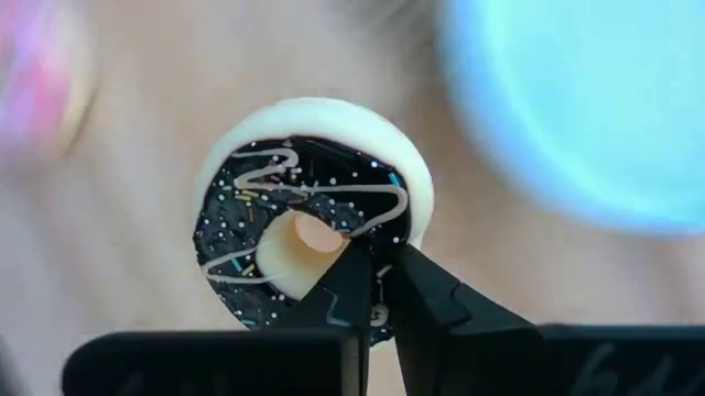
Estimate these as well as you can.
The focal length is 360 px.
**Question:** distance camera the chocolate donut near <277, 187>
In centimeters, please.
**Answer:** 10.2 cm

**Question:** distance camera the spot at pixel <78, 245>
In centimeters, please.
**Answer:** 22.0 cm

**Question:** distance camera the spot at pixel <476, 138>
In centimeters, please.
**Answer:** 18.1 cm

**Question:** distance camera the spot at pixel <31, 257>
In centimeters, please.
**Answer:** 22.5 cm

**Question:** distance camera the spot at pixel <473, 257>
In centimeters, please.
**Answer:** 19.1 cm

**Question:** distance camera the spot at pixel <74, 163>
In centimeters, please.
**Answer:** 21.2 cm

